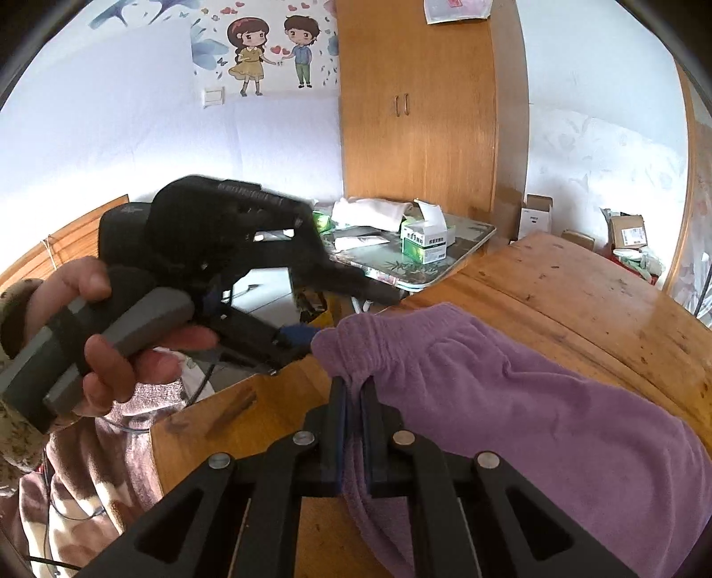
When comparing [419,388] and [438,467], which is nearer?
[438,467]

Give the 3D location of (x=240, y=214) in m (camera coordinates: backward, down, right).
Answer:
(-0.116, -0.046, -0.053)

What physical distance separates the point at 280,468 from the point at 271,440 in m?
0.111

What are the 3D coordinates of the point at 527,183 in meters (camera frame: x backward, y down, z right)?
(-1.130, -0.686, 0.928)

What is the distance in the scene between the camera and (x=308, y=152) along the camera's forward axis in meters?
1.149

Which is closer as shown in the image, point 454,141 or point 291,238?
point 291,238

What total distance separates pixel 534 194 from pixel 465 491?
1.557 m

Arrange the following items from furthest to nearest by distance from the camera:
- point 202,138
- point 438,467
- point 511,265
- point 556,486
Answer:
1. point 202,138
2. point 511,265
3. point 556,486
4. point 438,467

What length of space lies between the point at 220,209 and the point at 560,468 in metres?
0.232

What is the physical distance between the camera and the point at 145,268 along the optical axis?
110mm

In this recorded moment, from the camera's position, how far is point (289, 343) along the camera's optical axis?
0.572ft

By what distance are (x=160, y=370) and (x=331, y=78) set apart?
1.511 meters

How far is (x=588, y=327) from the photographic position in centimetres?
22.6

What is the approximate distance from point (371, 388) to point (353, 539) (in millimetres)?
87

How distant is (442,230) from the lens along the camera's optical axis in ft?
1.972

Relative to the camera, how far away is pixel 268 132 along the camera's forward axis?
978 millimetres

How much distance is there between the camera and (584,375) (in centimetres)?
17.5

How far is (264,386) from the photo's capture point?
198 millimetres

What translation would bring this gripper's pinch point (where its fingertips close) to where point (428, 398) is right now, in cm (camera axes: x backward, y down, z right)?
(-2.0, 1.4, 4.2)

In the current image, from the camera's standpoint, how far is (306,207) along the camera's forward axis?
0.392 feet

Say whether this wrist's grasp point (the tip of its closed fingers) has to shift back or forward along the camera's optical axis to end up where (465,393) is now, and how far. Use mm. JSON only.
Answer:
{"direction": "forward", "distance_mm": 23}

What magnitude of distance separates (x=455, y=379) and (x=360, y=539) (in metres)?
0.110

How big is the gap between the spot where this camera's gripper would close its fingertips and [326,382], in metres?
0.077

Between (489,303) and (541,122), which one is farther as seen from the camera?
(541,122)

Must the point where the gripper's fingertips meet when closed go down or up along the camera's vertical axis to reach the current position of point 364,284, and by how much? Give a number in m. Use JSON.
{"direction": "up", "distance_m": 0.051}

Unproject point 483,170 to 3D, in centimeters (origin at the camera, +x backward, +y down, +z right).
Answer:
(-81.5, -51.3, 47.2)

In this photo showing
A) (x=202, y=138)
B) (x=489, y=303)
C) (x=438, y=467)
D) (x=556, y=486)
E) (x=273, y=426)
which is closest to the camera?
(x=438, y=467)
